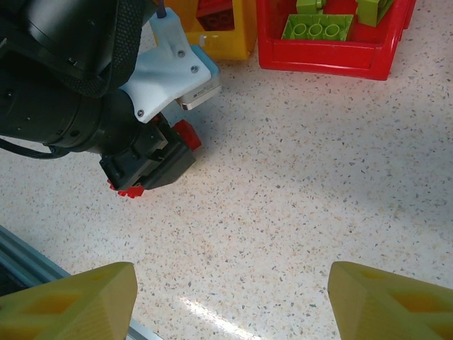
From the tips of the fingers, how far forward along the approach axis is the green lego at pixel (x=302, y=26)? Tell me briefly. Around 24.9 cm to go.
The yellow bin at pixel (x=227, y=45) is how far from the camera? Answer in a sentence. I'd estimate 29.5 cm.
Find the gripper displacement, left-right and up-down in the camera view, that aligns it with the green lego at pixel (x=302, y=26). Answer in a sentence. It needs 7.4 cm right and 8.2 cm up.
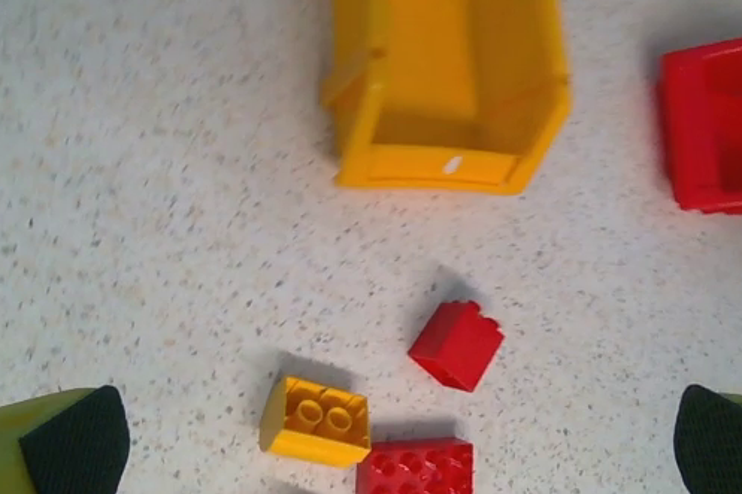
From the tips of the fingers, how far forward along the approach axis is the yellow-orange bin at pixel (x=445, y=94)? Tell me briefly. Around 29.8 cm to go.
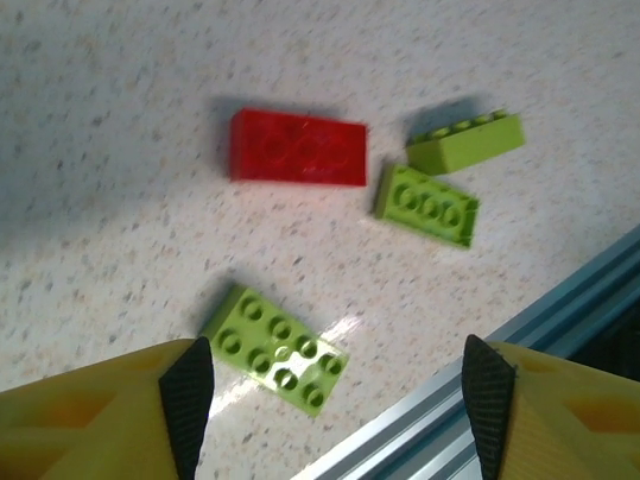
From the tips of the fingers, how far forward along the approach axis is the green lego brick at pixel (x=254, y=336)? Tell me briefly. Around 8.2 cm to go.
